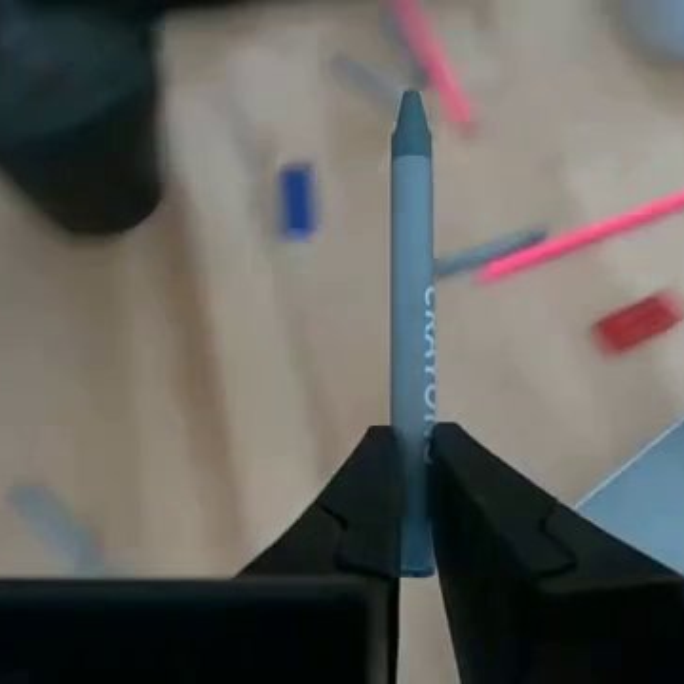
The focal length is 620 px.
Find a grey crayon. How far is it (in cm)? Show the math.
Pixel: (413, 265)
Opposite edges: (413, 92), (413, 574)
Size in pixels = 574 - 92 = 482 px
Real size ≈ 8.6 cm
Depth = focal length · real size / size in pixels = 620 · 8.6 / 482 = 11.1 cm
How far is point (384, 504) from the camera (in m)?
0.073
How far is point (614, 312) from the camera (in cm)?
34.9
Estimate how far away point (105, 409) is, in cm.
31.4
